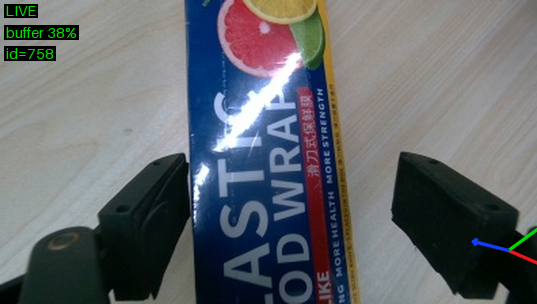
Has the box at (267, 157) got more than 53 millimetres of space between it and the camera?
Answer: yes
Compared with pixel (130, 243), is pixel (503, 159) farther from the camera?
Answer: yes
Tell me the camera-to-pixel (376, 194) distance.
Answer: Pixel (376, 194) sits about 157 millimetres away.
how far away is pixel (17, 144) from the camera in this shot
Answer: I'd say 124 millimetres.
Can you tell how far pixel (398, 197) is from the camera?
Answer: About 97 millimetres.
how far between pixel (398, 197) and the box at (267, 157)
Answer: Estimated: 45 millimetres.
